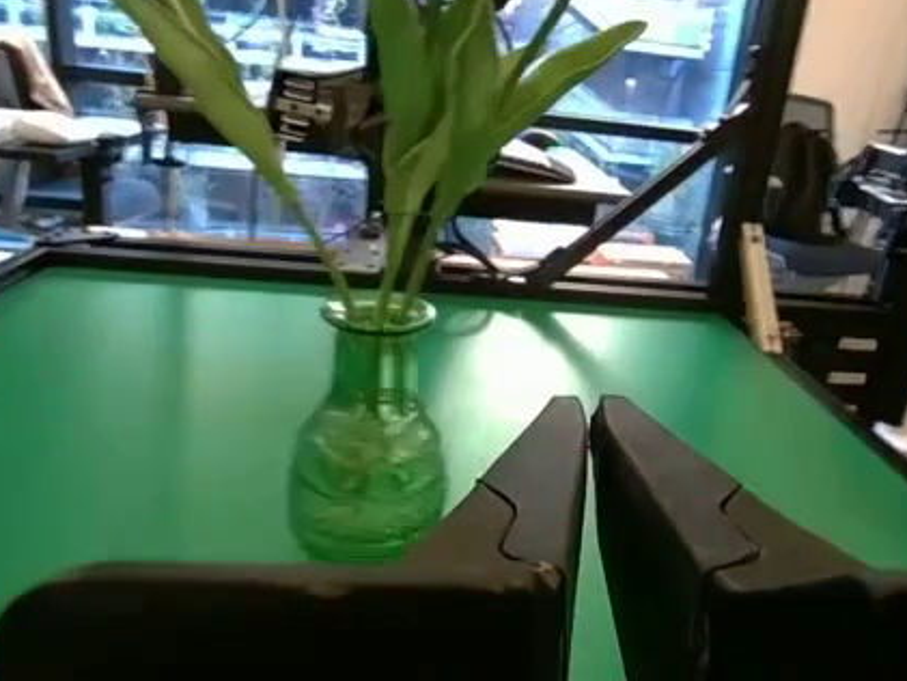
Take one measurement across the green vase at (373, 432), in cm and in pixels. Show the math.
Actual span ≈ 6.3 cm
Endpoints: (300, 432), (438, 432)
Span in pixels = 438 − 300 = 138 px
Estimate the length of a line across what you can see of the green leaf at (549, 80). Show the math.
Actual span ≈ 6.7 cm
Endpoints: (493, 127), (620, 24)
Span in pixels = √((620 − 493)² + (127 − 24)²) = 164 px
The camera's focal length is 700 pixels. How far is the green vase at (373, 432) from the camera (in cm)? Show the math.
Distance = focal length × actual span / span in pixels = 700 × 6.3 / 138 = 32.0 cm
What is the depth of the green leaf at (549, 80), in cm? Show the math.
Distance = focal length × actual span / span in pixels = 700 × 6.7 / 164 = 28.6 cm
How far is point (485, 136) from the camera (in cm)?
26.9
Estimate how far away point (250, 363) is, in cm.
56.3
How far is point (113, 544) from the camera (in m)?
0.346
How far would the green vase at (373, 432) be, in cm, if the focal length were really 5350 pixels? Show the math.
Distance = focal length × actual span / span in pixels = 5350 × 6.3 / 138 = 244.2 cm
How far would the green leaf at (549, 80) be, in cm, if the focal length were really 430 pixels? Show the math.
Distance = focal length × actual span / span in pixels = 430 × 6.7 / 164 = 17.6 cm
